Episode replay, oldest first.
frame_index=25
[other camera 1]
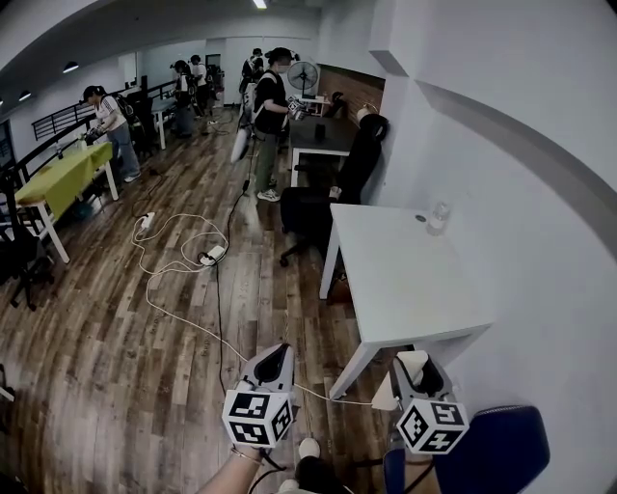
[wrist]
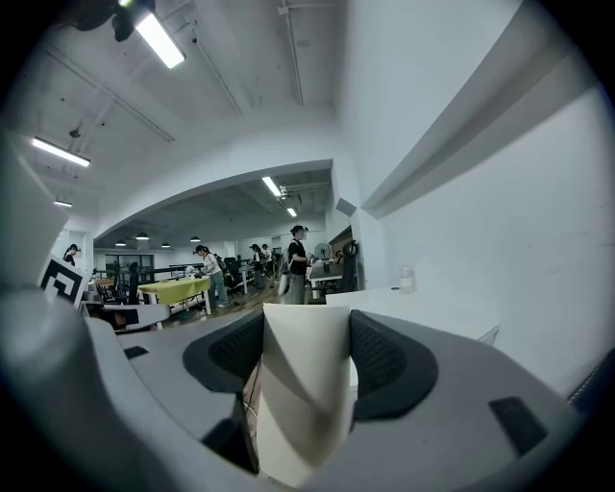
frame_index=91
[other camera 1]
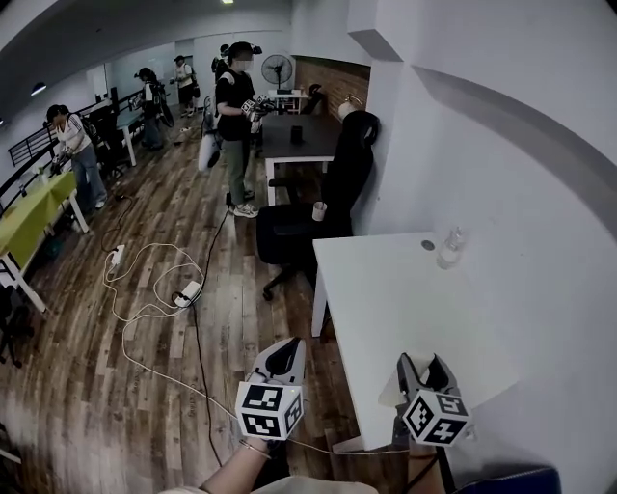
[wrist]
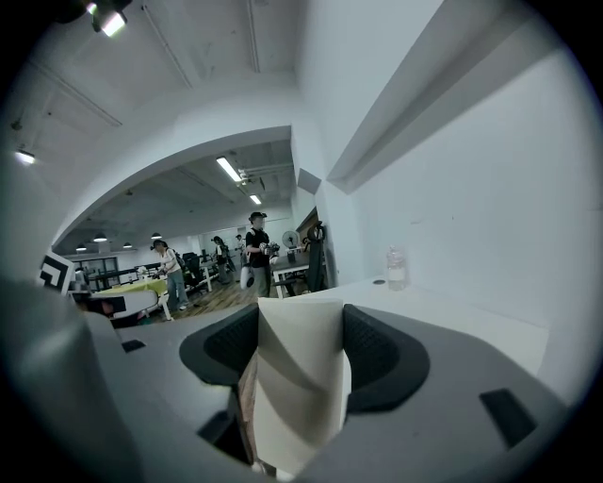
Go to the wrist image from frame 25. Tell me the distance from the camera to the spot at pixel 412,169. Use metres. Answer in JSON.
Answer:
{"answer_m": 0.63}
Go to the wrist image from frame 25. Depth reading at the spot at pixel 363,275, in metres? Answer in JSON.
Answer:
{"answer_m": 1.39}
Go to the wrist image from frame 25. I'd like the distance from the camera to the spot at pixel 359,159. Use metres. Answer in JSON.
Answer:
{"answer_m": 1.12}
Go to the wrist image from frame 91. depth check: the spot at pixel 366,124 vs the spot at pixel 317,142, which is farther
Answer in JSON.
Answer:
{"answer": "spot at pixel 317,142"}
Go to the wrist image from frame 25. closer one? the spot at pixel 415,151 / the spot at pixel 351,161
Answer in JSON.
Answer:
{"answer": "spot at pixel 415,151"}
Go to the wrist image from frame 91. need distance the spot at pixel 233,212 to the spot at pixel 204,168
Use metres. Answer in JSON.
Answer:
{"answer_m": 1.85}
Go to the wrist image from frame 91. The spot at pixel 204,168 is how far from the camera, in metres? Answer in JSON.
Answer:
{"answer_m": 3.08}
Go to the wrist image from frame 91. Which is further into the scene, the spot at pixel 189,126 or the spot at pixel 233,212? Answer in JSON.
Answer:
{"answer": "spot at pixel 233,212"}
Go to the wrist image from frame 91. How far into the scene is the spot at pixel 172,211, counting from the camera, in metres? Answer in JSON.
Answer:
{"answer_m": 4.19}
